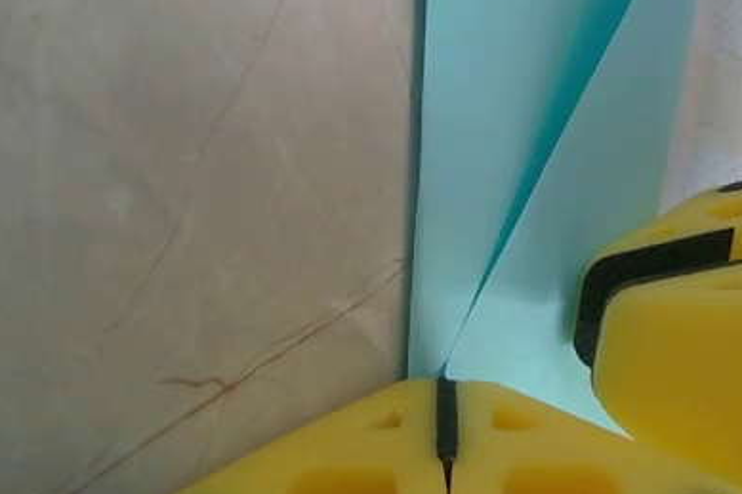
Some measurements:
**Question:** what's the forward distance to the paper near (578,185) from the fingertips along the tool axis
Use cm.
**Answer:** 2.9 centimetres forward.

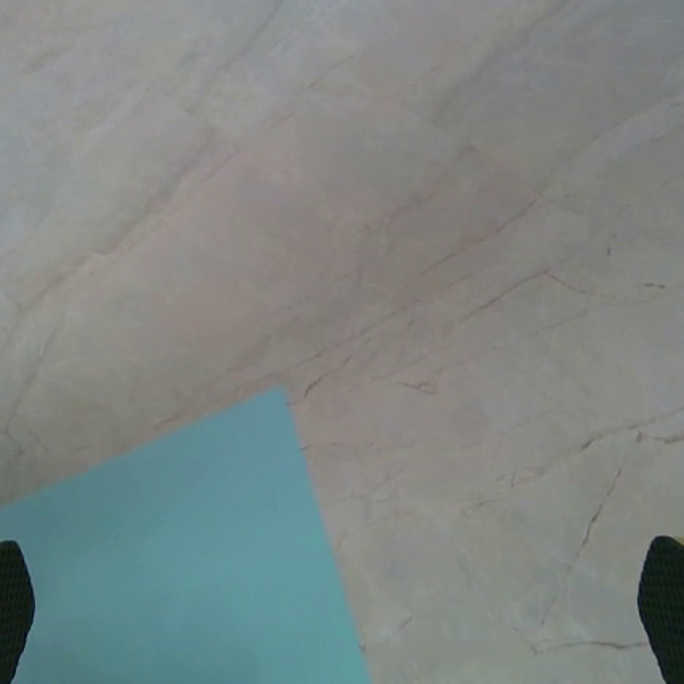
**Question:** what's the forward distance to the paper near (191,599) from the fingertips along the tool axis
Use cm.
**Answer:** 13.0 centimetres forward.

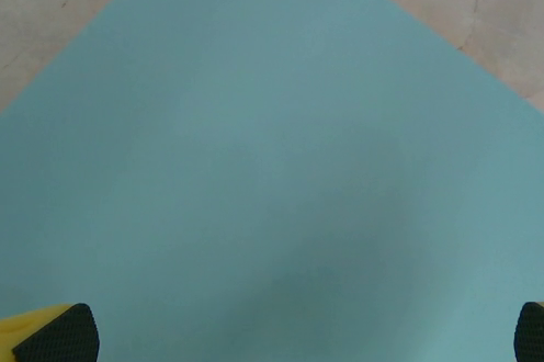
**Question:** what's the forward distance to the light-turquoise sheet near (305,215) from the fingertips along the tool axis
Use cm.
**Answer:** 5.7 centimetres forward.

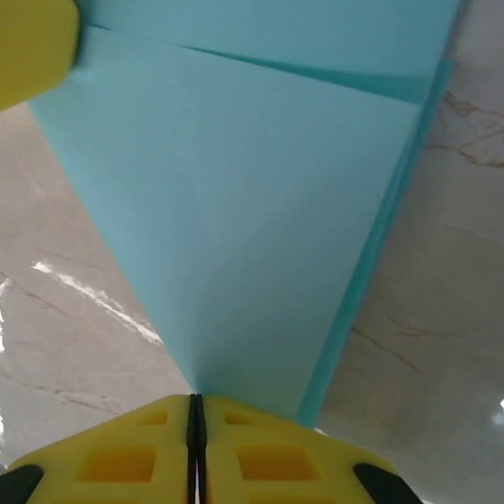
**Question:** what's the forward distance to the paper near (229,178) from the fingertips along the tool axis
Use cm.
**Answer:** 0.8 centimetres forward.

